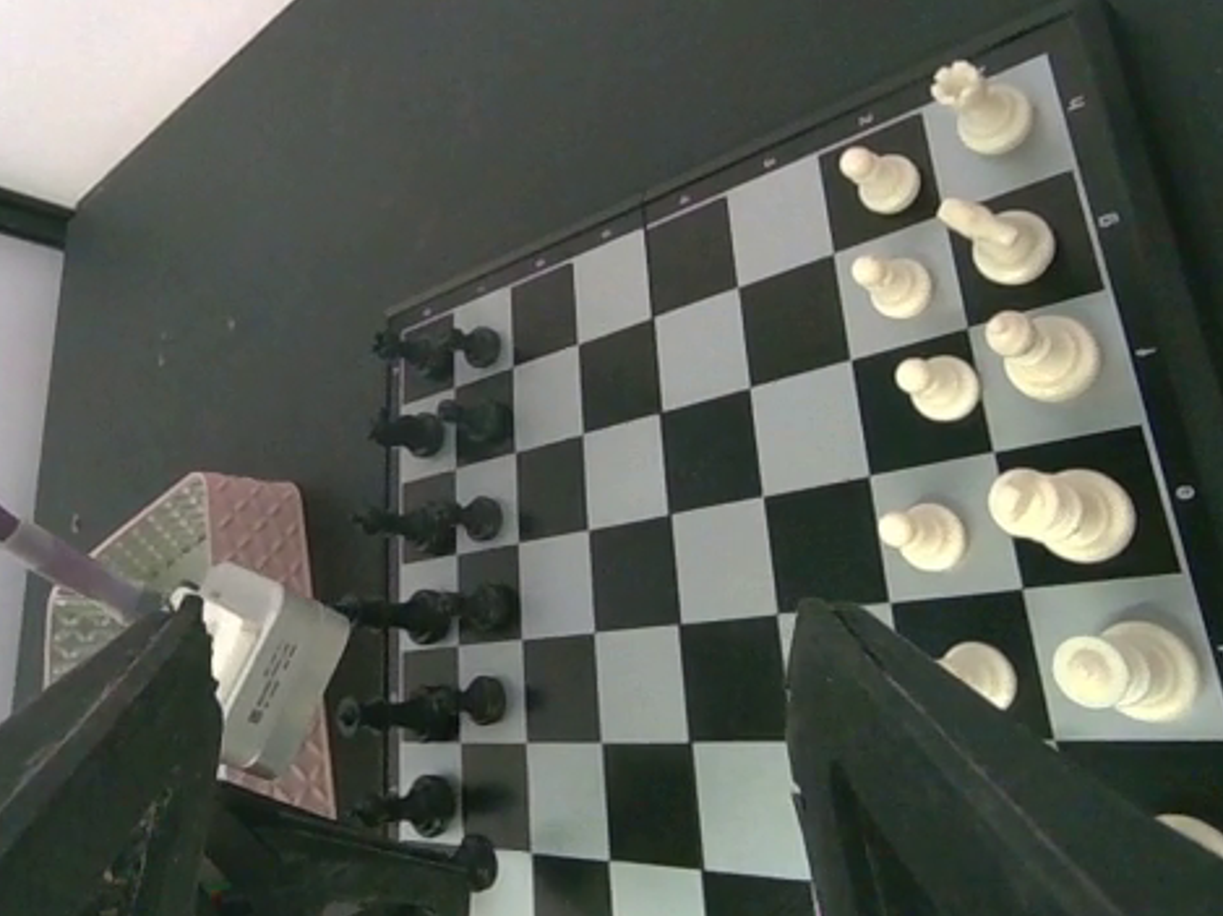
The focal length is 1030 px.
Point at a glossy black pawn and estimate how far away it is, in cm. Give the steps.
Pixel: (426, 802)
Edges: (353, 806), (455, 806)
Size in the image = 455 - 353 = 102 px
True size ~ 3.5 cm
Depth = focal length * true size / size in the image = 1030 * 3.5 / 102 = 35.3 cm
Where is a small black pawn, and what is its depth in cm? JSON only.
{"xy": [415, 434], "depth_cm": 38.4}
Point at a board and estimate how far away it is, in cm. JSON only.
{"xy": [694, 476], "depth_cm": 30.1}
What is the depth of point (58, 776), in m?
0.06
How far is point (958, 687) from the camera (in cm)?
7.2
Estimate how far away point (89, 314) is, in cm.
75.0
